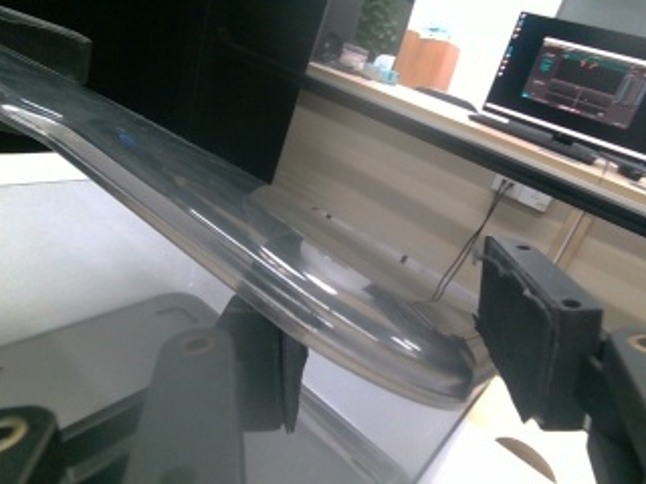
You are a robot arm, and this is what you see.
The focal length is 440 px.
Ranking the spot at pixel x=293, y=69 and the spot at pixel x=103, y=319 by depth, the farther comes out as the spot at pixel x=293, y=69.
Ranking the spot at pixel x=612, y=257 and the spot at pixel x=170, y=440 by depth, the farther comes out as the spot at pixel x=612, y=257.
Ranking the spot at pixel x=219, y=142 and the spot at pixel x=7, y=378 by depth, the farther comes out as the spot at pixel x=219, y=142.
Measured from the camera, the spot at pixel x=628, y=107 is 132.8 cm away.
